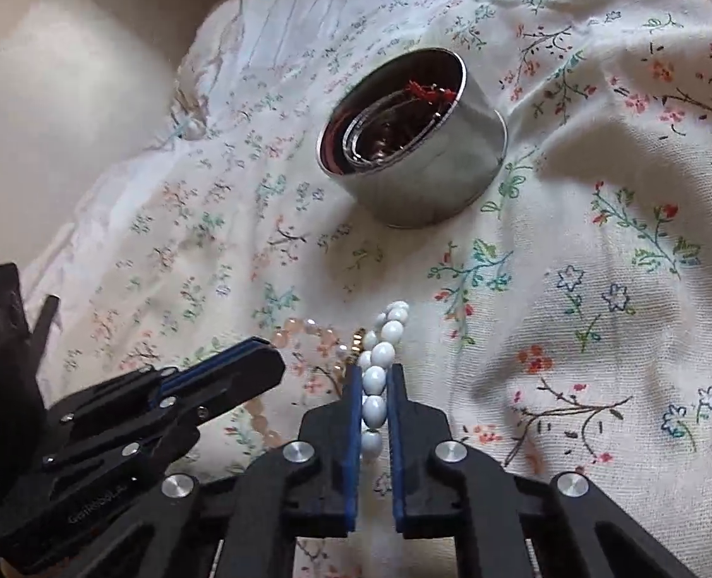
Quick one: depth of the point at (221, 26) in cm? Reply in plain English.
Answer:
Somewhere near 69.4 centimeters.
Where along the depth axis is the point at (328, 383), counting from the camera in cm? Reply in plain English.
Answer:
Estimated at 18.7 centimeters.
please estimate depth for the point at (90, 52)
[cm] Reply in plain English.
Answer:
About 68.6 centimeters.
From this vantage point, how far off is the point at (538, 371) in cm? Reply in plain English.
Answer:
11.6 centimeters from the camera.
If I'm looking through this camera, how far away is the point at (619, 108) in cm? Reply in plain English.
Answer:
Roughly 11.2 centimeters from the viewpoint.
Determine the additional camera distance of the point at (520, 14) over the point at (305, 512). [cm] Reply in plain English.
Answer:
Approximately 11.3 centimeters.
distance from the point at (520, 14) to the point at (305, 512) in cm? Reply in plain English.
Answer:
The distance is about 26.6 centimeters.
